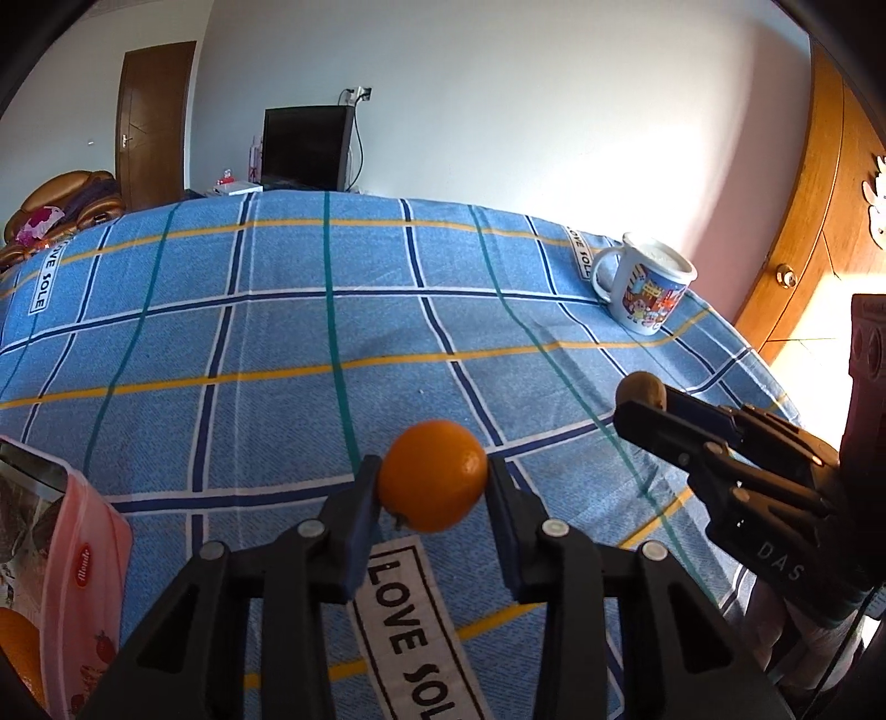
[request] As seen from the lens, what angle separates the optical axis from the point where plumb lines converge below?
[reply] 52 deg.
